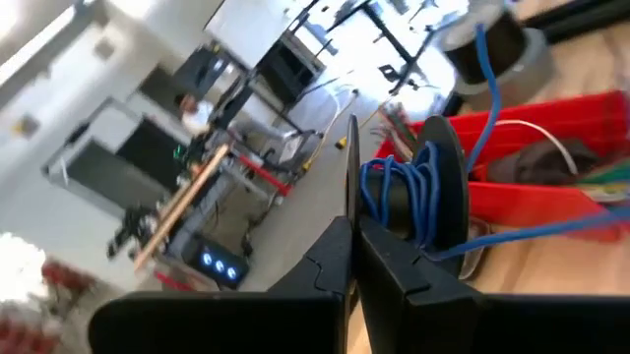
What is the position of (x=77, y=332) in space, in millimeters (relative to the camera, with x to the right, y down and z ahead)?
(-2841, 1805, 3709)

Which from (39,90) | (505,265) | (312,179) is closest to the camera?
(505,265)

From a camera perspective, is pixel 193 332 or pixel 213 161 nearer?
pixel 193 332

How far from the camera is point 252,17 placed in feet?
12.178

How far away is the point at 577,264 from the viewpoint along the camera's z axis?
297 millimetres

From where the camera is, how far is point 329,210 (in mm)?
2355

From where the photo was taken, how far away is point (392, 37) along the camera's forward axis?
2749 mm

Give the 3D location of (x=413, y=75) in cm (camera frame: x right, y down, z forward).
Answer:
(82.5, -90.2, 272.3)

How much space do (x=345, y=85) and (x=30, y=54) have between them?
292.8 centimetres

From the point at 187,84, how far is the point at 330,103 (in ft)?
5.160

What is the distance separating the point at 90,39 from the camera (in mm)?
3405

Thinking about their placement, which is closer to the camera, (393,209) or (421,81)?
(393,209)

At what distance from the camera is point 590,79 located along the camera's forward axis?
0.417 m

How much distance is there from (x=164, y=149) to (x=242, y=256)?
4.378 ft

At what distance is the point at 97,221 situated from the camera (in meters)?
3.440

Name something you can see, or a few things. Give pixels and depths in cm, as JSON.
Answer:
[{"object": "spool", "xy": [423, 187], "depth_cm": 12.1}, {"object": "red bin", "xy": [551, 161], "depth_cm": 30.7}, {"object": "grey tape roll", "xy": [532, 73], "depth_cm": 45.2}]

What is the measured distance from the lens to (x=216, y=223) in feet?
10.169

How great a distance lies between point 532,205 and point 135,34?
431.5 centimetres
